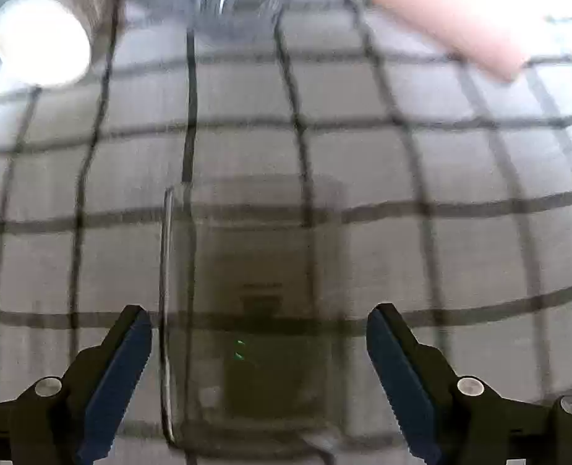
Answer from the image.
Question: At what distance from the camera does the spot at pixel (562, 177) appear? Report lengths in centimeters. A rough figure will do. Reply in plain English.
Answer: The image puts the spot at pixel (562, 177) at a depth of 18 cm.

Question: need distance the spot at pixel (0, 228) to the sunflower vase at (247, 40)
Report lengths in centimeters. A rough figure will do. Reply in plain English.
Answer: The camera can't see the sunflower vase from here.

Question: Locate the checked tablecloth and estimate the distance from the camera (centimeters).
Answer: (501, 188), 18 cm

